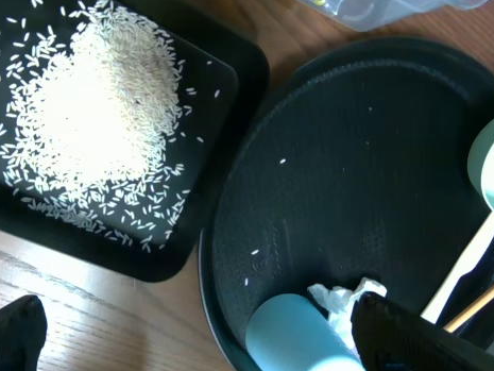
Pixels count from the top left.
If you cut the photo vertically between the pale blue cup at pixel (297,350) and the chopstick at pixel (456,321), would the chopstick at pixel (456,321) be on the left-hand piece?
No
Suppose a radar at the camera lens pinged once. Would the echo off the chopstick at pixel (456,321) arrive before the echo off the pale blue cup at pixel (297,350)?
No
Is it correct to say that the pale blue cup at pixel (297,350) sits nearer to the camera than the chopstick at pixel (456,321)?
Yes
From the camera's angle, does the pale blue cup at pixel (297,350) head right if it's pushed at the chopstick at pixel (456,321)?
Yes
